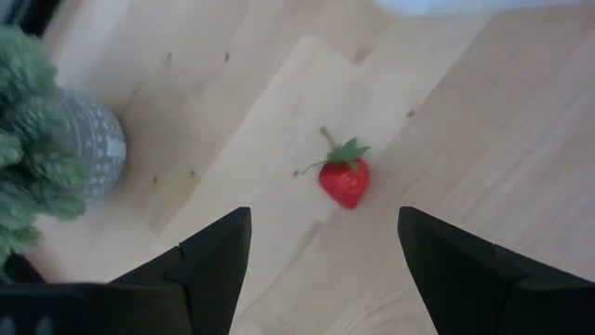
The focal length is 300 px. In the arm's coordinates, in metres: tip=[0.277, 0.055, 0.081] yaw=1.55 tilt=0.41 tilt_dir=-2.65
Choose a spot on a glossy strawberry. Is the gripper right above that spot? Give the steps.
Glossy strawberry: pixel (346, 180)
Going straight down, the gripper lands at: (343, 202)
Gap right in the image ≈ 0.002 m
Gap up in the image ≈ 0.014 m
Image right, in the arm's axes = (cos(yaw), sin(yaw)) = (cos(1.55), sin(1.55)) = (0.021, 1.000)
Image up, in the arm's axes = (-sin(yaw), cos(yaw)) = (-1.000, 0.021)
Move = gap right * image right + gap up * image up = 0.002 * (0.021, 1.000) + 0.014 * (-1.000, 0.021) = (-0.014, 0.002) m
Goal = tip + move = (0.277, 0.055) + (-0.014, 0.002) = (0.263, 0.057) m
Length of the move = sqrt((-0.014)^2 + 0.002^2) = 0.014 m
Lined up (within 0.02 m)? 0.014 < 0.02, so yes
